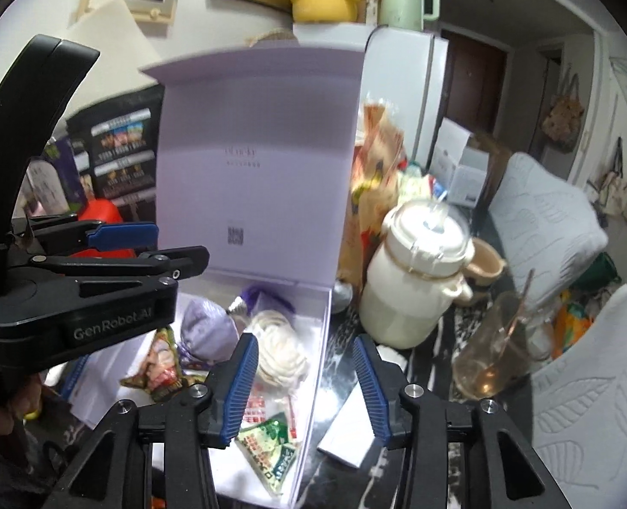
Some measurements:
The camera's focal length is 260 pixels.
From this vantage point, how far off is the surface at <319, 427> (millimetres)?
216 mm
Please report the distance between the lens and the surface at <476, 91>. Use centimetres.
244.6 cm
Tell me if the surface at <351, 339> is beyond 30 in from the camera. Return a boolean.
false
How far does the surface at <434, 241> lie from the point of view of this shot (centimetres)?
20.4 cm
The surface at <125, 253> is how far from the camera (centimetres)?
24.2 cm
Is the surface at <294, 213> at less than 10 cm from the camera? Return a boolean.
false
